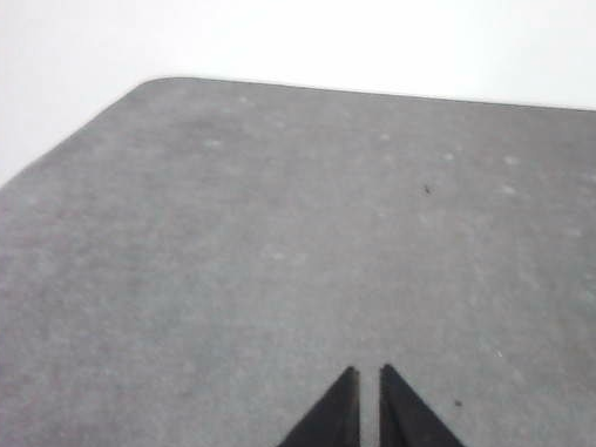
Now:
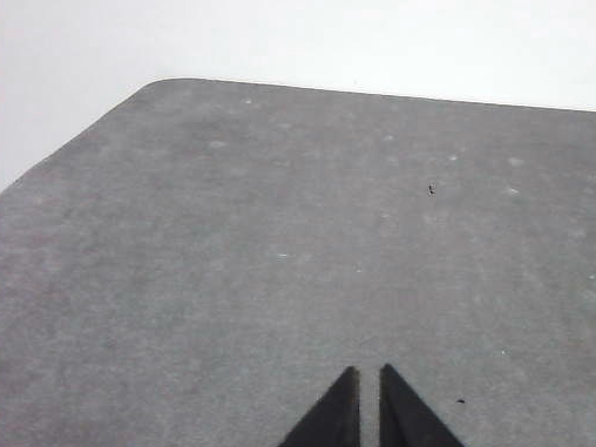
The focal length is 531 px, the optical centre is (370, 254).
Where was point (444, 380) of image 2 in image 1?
[441, 382]
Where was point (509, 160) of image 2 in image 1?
[506, 158]
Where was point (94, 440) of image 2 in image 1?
[88, 444]
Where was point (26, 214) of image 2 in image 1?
[19, 214]
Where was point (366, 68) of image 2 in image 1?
[362, 67]
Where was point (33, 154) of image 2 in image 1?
[26, 153]
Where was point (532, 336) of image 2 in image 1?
[529, 337]
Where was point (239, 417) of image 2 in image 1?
[235, 420]
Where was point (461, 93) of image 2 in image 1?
[457, 92]
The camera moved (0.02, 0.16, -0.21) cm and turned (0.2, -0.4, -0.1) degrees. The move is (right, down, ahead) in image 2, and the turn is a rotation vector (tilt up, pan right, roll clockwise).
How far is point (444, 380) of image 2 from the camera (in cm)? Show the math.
Match in image 1: (441, 382)
Lens distortion: small
Corrected for the turn = (441, 382) rotated by (-0.2, 0.4, 0.1) degrees = (445, 384)
Disparity in y = 384 - 380 = 4 px, too small to triangulate
Depth ≈ 28.7 cm
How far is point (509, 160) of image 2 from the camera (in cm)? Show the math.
Match in image 1: (506, 158)
Lens distortion: small
Corrected for the turn = (506, 158) rotated by (-0.2, 0.4, 0.1) degrees = (510, 160)
Disparity in x = 510 - 509 = 1 px, too small to triangulate
Depth ≈ 55.2 cm
